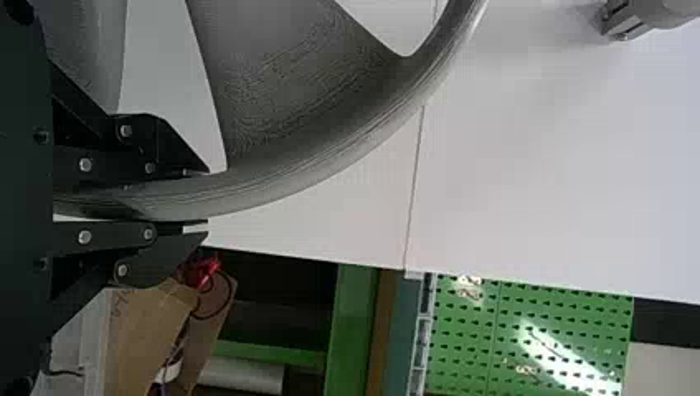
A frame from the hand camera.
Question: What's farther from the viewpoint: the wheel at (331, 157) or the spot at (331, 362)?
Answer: The spot at (331, 362)

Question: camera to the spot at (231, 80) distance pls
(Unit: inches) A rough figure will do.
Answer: 6 in

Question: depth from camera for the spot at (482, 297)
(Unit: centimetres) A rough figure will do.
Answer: 126 cm

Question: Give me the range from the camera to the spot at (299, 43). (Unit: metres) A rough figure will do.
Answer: 0.14 m

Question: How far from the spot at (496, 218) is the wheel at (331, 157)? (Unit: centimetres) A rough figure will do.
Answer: 30 cm

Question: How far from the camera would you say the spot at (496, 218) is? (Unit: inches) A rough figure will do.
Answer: 15 in

